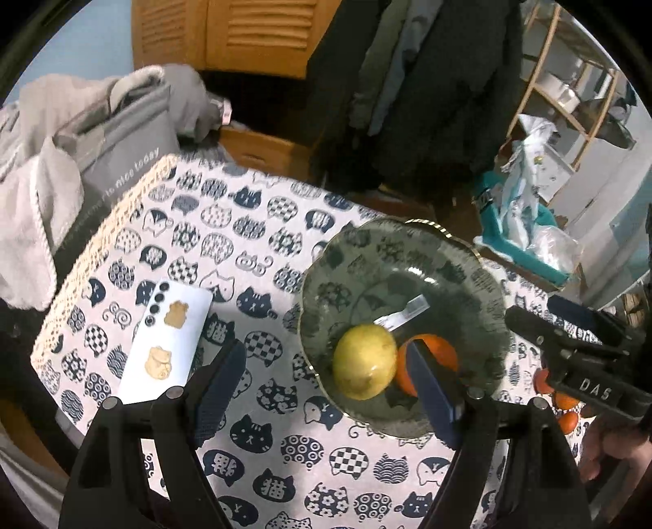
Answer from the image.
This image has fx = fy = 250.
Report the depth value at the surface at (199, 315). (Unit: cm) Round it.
Roughly 24 cm from the viewpoint.

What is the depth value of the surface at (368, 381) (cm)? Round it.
About 19 cm.

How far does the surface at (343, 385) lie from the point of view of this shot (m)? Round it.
It's roughly 0.20 m from the lens.

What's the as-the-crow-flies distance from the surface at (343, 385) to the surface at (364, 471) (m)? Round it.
Estimated: 0.11 m.

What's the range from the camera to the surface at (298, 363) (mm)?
Its depth is about 249 mm.

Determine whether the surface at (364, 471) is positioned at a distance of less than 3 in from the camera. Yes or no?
No

